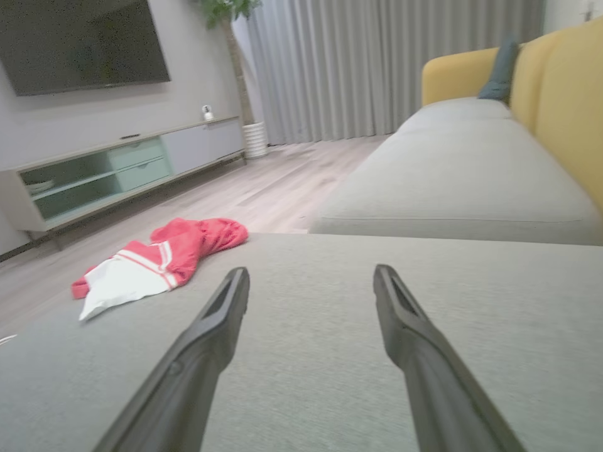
### The TV cabinet at (112, 176) is how far from the camera?
2154 mm

### Answer this for the image: the garment at (156, 263) closer to the camera than pixel (565, 392)?
nope

### Depth-wise, pixel (217, 123) or pixel (583, 45): which comes first?
pixel (583, 45)

### Estimate the distance from the camera to pixel (184, 263).
444 mm

### Compared to pixel (501, 142), how much farther from the lens is pixel (192, 24)?
2206 mm

### If I'm looking through this camera, how far away is pixel (115, 132)?
2482 mm

